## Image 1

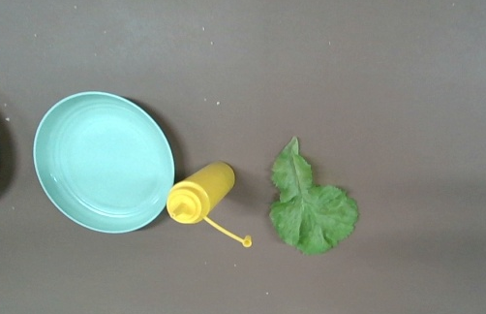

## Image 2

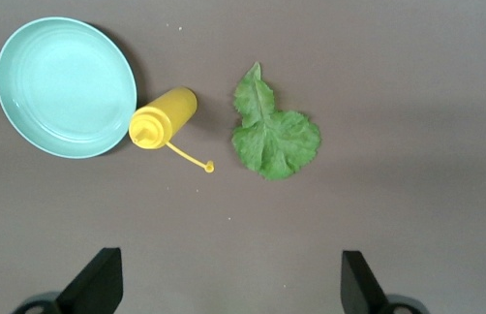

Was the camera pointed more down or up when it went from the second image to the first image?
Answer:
Up
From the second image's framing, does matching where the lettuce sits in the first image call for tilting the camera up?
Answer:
Yes
